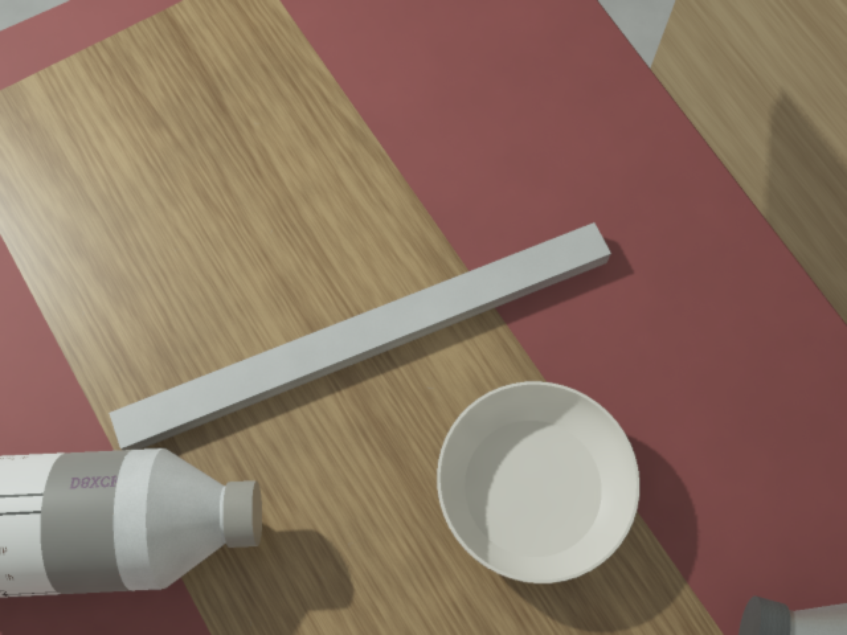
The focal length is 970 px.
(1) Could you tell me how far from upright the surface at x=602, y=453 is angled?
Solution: Around 49°.
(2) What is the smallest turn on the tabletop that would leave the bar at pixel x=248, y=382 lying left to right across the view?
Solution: Around 23°.
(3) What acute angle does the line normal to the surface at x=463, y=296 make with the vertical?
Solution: Around 0°.
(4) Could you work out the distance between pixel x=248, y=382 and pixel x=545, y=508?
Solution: Around 162 mm.
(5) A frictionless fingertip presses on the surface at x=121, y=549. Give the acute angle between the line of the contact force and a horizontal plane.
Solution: Around 57°.
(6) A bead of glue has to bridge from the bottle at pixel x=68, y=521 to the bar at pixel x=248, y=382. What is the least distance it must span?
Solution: Around 11 mm.
